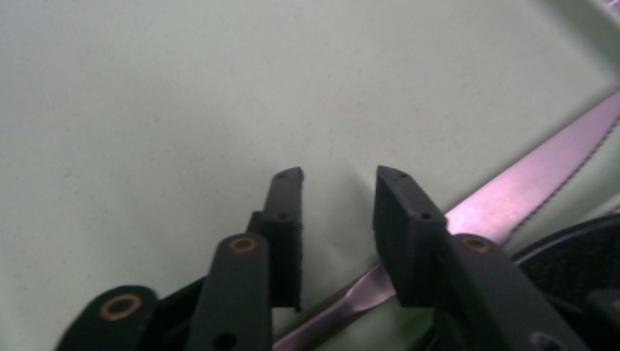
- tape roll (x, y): not in view
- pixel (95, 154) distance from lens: 0.139 m
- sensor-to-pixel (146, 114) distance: 0.139 m
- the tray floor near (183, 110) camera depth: 0.138 m
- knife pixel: (512, 193)
